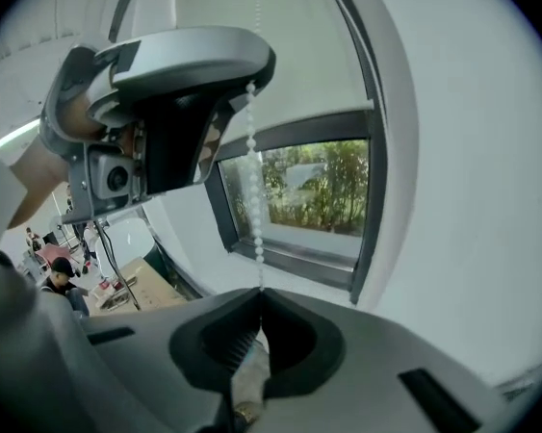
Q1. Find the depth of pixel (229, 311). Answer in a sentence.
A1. It's roughly 6.8 centimeters from the lens.

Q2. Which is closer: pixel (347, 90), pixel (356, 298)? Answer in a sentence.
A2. That's pixel (347, 90).

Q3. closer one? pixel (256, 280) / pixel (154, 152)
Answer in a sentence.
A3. Pixel (154, 152) is nearer the lens.

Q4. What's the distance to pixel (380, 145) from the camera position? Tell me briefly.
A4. 26.4 centimeters.

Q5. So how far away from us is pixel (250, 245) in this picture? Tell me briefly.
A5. Roughly 91.7 centimeters from the viewpoint.

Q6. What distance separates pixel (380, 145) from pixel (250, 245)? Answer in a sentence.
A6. My estimate is 83.0 centimeters.

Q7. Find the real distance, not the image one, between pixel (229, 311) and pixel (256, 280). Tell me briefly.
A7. Roughly 70.4 centimeters.

